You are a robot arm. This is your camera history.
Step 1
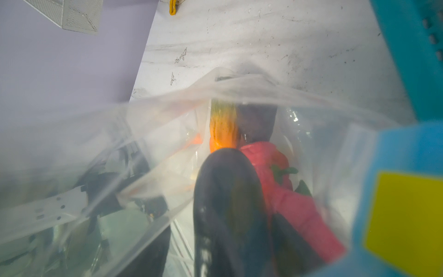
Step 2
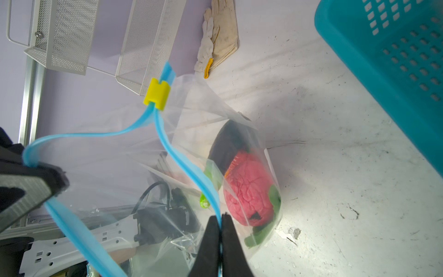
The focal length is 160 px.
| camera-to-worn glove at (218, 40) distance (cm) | 49.1 |
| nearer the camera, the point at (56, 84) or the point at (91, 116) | point at (56, 84) |
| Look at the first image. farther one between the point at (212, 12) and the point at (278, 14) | point at (212, 12) |
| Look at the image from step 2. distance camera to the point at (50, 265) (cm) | 29.8 |
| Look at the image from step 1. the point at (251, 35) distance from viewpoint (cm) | 25.0 |
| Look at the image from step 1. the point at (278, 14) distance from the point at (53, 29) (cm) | 50.4 |
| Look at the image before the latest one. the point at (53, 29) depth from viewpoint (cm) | 36.8 |
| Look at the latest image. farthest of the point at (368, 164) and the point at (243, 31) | point at (243, 31) |
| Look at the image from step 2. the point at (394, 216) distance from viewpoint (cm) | 18.7 |
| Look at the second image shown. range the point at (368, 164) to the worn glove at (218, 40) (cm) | 46.9 |
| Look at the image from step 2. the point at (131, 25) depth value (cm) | 44.3 |
